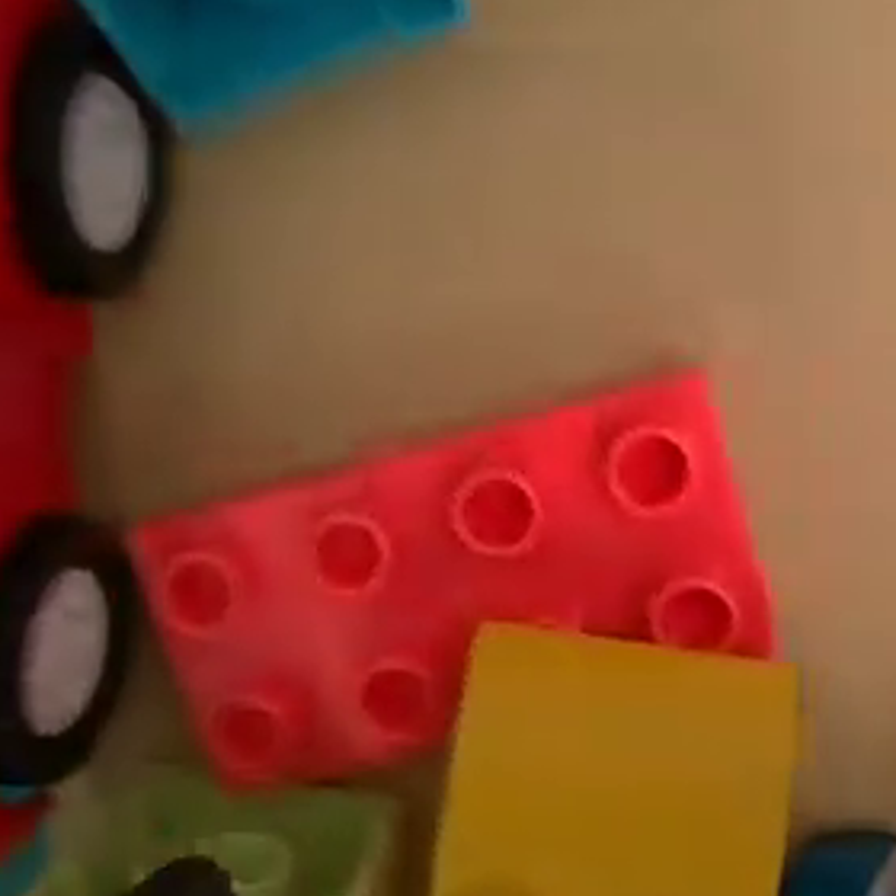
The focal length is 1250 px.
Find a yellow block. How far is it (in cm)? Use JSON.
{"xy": [612, 846], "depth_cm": 11.6}
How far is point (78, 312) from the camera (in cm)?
12.3
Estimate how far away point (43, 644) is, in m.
0.115
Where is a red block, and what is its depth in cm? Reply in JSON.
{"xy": [462, 558], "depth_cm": 13.0}
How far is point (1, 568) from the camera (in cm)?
11.3
